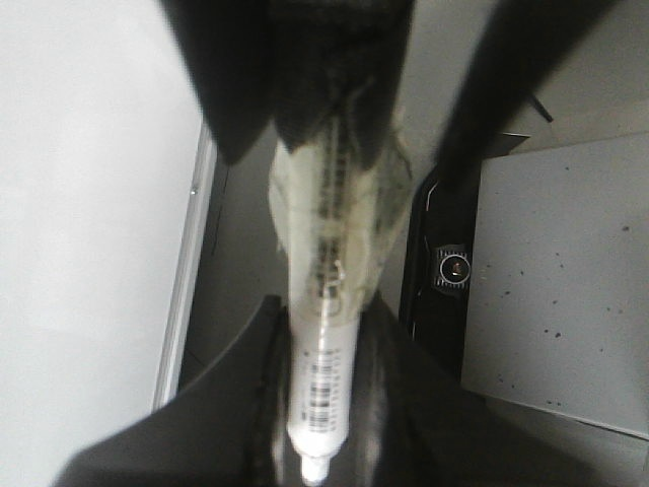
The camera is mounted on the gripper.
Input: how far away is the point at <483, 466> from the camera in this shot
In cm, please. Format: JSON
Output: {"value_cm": 5.8}
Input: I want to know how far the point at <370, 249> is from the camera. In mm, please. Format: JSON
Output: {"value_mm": 93}
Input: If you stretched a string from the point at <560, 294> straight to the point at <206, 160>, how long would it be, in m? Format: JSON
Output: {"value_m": 0.451}
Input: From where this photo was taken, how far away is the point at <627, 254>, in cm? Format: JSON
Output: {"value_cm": 51.6}
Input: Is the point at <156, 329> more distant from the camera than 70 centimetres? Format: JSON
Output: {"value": false}
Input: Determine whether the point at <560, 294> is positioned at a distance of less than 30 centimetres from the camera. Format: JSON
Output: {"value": false}
